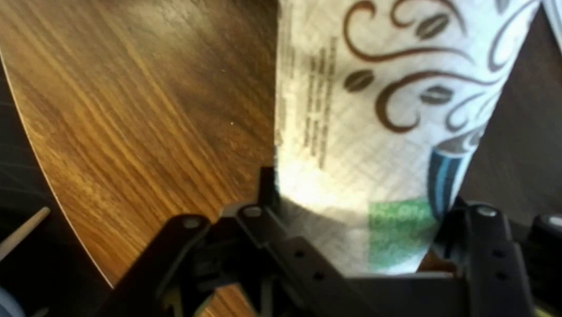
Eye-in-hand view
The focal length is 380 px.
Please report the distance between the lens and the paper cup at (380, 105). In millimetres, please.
103 mm.
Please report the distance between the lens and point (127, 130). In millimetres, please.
203 mm.
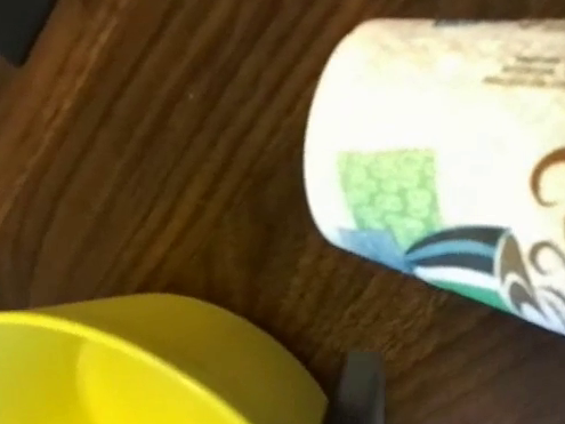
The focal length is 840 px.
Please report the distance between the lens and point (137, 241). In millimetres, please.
329 mm.
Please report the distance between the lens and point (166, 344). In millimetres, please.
262 mm.
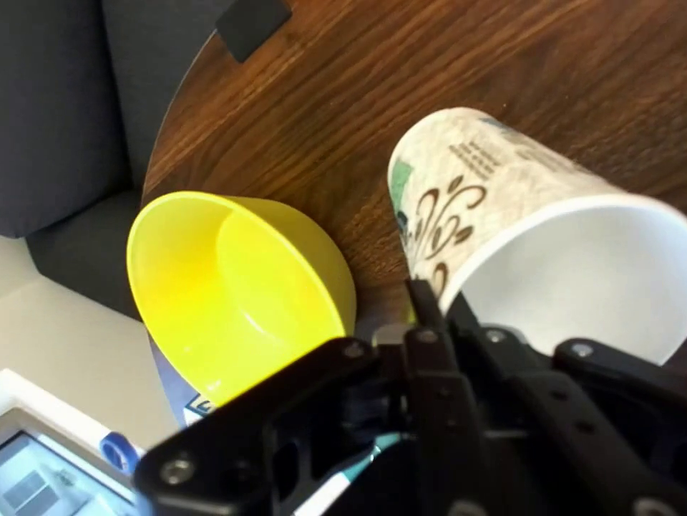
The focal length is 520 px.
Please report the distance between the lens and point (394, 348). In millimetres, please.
132 mm.
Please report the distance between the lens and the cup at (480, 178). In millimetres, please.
173 mm.
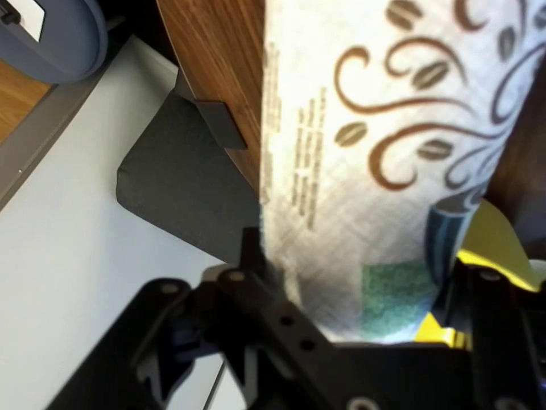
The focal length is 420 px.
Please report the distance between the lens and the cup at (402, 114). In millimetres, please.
98 mm.
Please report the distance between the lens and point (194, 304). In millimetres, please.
116 mm.
